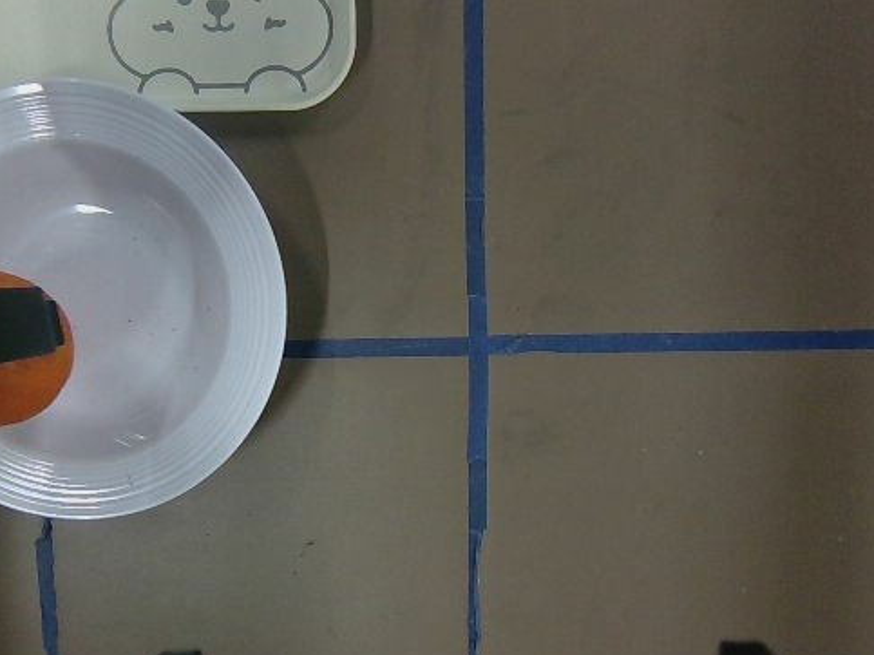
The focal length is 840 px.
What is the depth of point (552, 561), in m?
0.461
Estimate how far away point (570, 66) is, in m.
0.424
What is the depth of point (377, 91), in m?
0.431
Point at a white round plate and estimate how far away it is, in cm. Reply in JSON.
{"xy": [82, 189], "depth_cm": 43.3}
